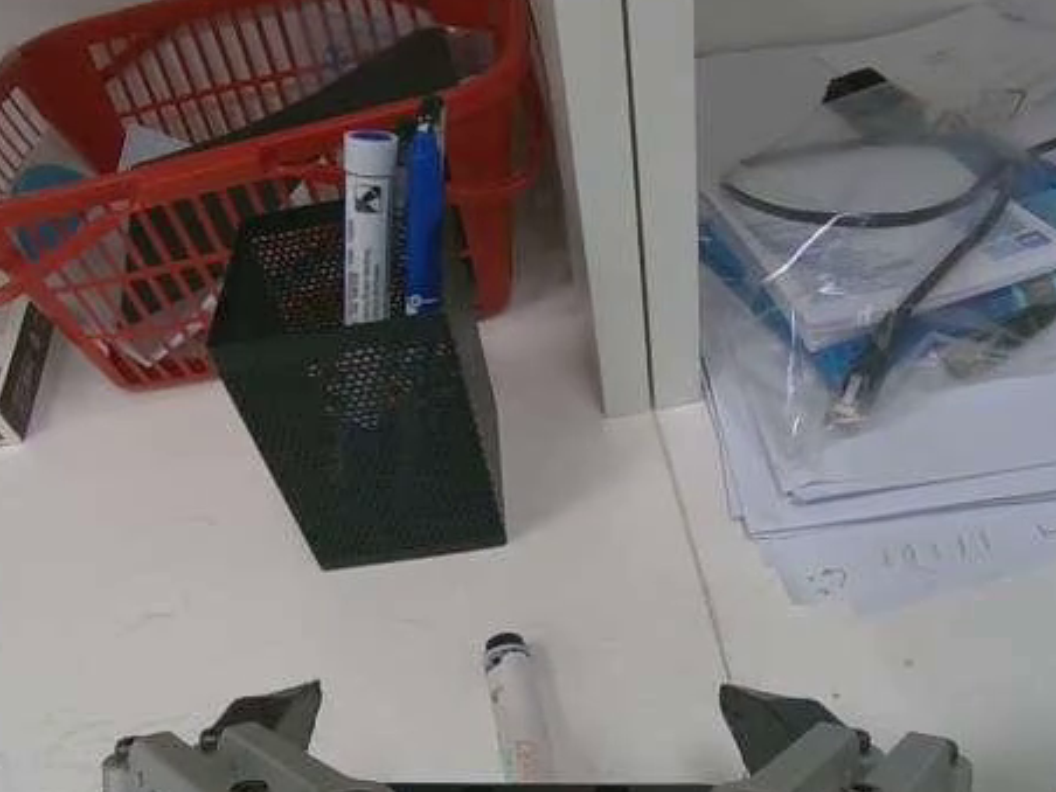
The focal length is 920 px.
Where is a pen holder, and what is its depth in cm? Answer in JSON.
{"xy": [372, 419], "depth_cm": 28.6}
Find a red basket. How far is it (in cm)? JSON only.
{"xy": [195, 66], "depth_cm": 46.4}
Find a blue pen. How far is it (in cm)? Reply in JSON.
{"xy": [428, 183], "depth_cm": 27.8}
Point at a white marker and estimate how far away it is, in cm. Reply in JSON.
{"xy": [372, 150], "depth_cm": 27.5}
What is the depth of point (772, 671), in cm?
28.5
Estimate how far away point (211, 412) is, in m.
0.416
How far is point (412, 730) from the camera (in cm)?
29.5
